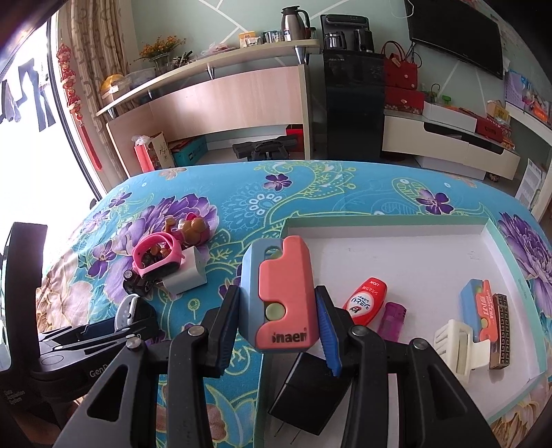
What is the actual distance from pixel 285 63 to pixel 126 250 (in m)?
1.500

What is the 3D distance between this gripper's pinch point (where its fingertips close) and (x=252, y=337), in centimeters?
3.8

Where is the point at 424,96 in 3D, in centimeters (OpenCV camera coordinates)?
(95.2, -89.5, 86.5)

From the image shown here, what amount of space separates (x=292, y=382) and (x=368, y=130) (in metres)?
1.237

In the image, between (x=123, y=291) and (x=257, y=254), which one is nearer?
(x=257, y=254)

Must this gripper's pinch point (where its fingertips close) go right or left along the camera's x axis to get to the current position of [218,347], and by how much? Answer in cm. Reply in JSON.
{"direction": "left", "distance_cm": 2.2}

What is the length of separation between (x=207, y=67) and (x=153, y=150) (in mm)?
654

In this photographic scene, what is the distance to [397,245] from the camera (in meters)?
0.211

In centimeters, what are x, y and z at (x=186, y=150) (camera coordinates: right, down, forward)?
(-66.2, -64.4, 138.4)

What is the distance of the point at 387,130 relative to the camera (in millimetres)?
980

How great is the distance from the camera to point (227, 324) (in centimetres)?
8.4

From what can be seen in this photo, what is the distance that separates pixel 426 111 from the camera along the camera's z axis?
893mm

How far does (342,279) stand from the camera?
19.4cm

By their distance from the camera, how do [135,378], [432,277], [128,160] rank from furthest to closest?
[128,160], [432,277], [135,378]

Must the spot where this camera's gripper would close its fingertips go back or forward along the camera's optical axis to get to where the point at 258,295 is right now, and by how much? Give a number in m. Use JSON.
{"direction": "back", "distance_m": 0.020}

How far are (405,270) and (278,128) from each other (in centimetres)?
146.5

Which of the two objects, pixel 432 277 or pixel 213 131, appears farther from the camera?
pixel 213 131

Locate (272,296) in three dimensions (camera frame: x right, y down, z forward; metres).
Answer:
(-0.001, 0.031, 0.108)

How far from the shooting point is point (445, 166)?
1.046 meters

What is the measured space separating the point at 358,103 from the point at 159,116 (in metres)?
1.429

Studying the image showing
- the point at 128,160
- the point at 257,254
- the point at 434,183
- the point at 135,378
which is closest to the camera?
the point at 135,378

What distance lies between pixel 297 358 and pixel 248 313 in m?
0.055

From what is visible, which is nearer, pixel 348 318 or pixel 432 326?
pixel 348 318

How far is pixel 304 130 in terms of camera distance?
842 mm

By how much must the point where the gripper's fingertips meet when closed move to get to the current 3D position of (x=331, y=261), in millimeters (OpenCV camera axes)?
(57, -11, 81)

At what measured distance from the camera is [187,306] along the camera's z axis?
7.68 inches

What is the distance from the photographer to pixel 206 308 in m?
0.192
